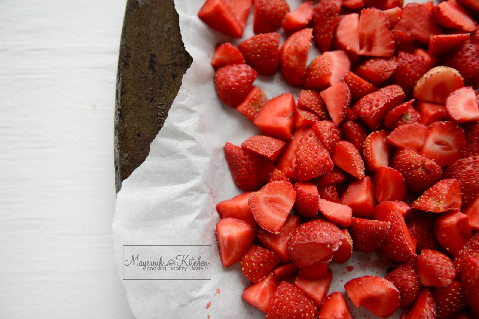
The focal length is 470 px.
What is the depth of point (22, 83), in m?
0.256
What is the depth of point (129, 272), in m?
0.198
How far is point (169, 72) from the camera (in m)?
0.216
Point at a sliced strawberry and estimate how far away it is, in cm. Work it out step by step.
Position in the image: (295, 56)
Edge pixels: (289, 83), (302, 30)
Span in the image = sqrt((302 - 289)^2 + (83 - 30)^2) = 55 px
Actual span: about 2.8 cm
Distance = focal length * actual span / span in the image = 470 * 2.8 / 55 = 23.9 cm
